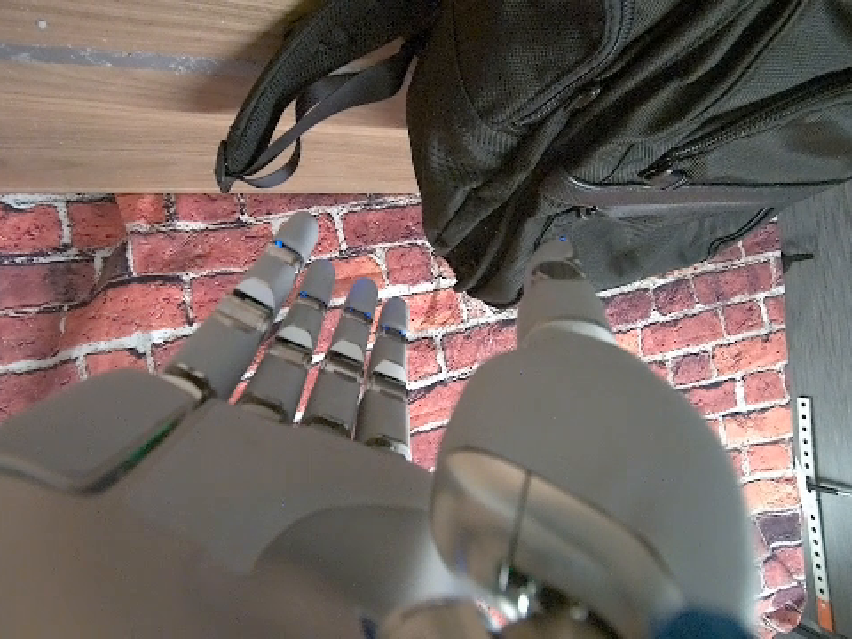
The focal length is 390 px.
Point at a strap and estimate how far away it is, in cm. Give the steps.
Pixel: (341, 91)
Opposite edges: (219, 184), (415, 55)
Span in the image = √((415 - 219)² + (184 - 55)²) = 235 px
Real span ≈ 18.5 cm
Distance from the camera = focal length × real span / span in the image = 390 × 18.5 / 235 = 30.7 cm
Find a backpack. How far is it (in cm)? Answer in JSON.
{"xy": [625, 123], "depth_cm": 18.8}
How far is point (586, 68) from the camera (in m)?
0.17
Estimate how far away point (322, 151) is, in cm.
47.2
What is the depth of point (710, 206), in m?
0.28
